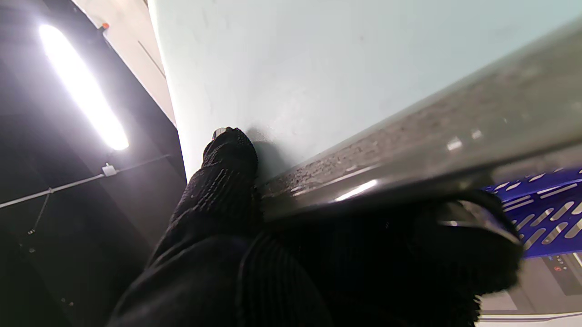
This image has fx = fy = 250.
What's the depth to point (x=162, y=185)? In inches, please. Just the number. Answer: 81.0
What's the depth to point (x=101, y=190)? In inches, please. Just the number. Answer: 73.9
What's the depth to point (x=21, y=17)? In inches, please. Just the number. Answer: 84.7
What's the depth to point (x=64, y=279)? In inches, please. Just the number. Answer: 62.7
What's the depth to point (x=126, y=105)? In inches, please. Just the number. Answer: 85.9
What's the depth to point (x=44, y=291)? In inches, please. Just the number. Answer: 59.4
